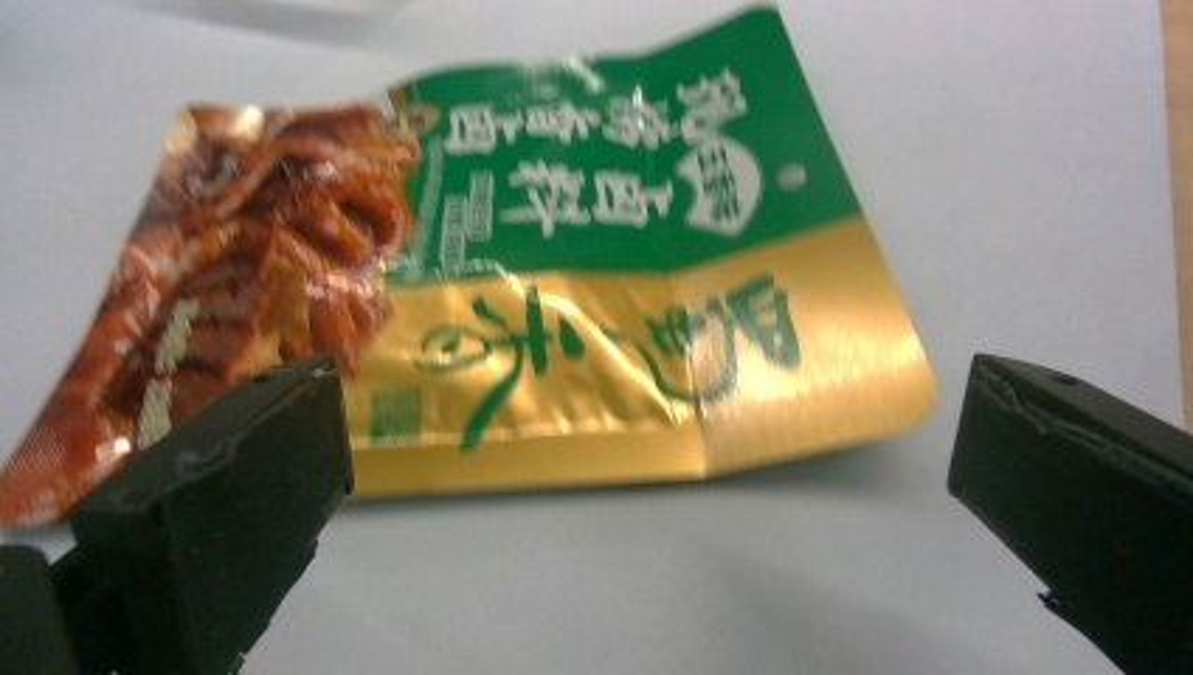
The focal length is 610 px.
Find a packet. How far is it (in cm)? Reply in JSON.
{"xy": [620, 316], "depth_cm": 16.8}
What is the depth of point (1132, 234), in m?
0.19
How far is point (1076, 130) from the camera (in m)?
0.21
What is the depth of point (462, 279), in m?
0.18
